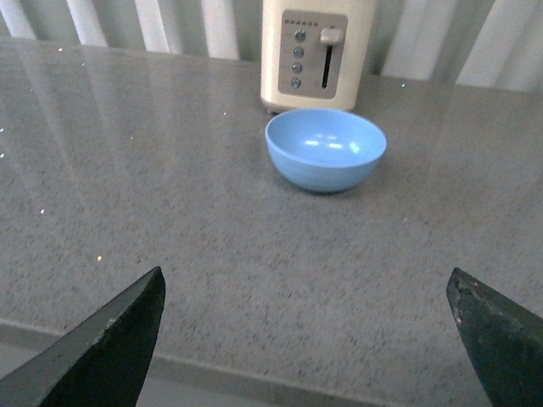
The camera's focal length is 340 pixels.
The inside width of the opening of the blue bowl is 129 millimeters.
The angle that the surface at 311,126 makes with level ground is 71 degrees.
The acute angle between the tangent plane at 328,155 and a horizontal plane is 29 degrees.
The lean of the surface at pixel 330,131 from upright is 20 degrees.
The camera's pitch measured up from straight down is 52 degrees.
